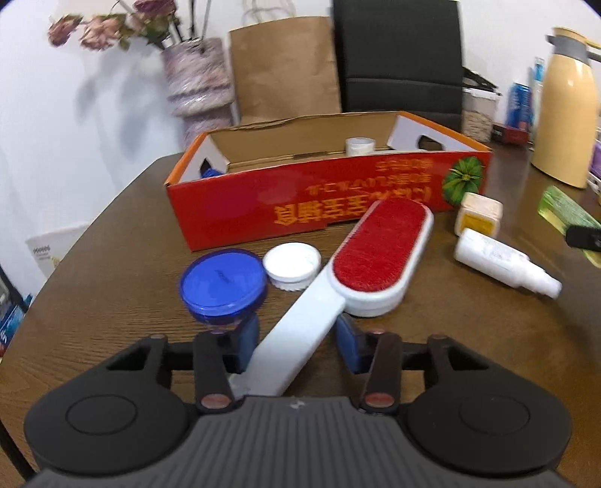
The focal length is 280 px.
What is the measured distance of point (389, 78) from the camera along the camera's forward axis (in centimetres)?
43.7

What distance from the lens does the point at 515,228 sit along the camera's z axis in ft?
0.796

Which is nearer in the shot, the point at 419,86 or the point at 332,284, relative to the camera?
the point at 332,284

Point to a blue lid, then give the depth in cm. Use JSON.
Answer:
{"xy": [222, 282], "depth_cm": 19.4}

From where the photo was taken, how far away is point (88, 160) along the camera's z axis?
594 millimetres

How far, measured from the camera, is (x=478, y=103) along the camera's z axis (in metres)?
0.458

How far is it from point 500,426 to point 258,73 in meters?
0.599

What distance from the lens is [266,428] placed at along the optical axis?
0.050 metres

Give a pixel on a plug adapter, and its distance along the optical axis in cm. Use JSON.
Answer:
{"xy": [479, 214], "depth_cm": 21.1}

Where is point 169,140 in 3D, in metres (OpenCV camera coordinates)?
(-0.317, -0.269, 0.597)

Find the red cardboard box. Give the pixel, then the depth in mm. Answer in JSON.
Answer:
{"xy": [319, 203], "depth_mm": 244}

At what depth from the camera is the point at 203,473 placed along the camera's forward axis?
0.036m

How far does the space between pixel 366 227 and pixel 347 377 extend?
0.111 metres

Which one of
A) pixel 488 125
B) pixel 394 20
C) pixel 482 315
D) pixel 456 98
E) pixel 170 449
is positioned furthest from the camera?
pixel 488 125

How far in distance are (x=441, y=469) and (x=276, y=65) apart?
59.0 cm

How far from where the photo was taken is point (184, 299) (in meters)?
0.185

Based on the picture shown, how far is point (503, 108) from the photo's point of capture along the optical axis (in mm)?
552

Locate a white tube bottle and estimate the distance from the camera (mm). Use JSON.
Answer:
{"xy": [500, 259], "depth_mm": 172}

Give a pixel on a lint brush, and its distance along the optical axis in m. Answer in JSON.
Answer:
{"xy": [379, 244], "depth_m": 0.191}

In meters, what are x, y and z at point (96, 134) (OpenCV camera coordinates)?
(-0.542, -0.311, 0.556)

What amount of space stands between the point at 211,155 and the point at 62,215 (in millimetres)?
738

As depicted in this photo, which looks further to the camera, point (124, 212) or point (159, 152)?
point (159, 152)

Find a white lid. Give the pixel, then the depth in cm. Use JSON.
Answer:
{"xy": [291, 261], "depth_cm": 20.5}
